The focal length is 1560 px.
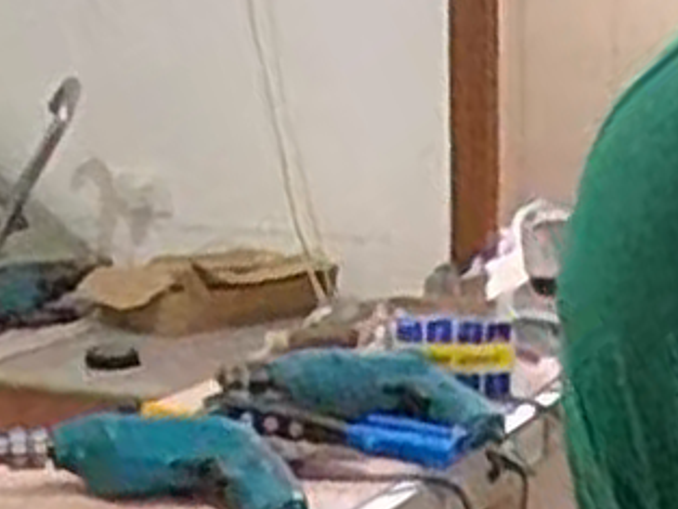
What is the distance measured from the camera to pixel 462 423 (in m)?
1.426

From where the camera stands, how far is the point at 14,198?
2492 millimetres

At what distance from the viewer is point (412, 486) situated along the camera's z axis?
1315 mm

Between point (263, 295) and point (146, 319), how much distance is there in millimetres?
187

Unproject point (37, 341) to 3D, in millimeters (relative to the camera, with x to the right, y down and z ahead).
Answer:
(-447, 129, 2362)

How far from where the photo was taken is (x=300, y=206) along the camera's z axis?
7.849 ft

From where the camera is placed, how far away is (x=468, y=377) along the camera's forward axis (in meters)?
1.571

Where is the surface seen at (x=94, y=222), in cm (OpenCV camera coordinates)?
(-40.6, -5.4, 264.0)

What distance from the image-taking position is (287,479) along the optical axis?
123.2 cm

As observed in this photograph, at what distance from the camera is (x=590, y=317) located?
11.19 inches

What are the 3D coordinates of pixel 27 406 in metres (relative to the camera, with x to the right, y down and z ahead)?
(-0.447, 0.218, 2.281)

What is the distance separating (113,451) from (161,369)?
0.968 m

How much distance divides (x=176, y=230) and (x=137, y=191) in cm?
11.8

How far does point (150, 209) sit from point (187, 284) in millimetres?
416

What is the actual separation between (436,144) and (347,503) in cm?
154.4

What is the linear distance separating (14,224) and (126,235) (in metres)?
0.256

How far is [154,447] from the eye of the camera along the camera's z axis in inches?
49.66

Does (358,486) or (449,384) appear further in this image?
(449,384)

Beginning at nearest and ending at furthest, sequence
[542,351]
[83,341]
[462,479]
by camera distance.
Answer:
[462,479]
[542,351]
[83,341]

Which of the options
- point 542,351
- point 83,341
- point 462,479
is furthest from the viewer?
point 83,341

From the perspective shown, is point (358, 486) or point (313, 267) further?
point (313, 267)

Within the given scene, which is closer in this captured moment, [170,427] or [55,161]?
[170,427]

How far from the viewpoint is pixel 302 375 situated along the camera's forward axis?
1500mm
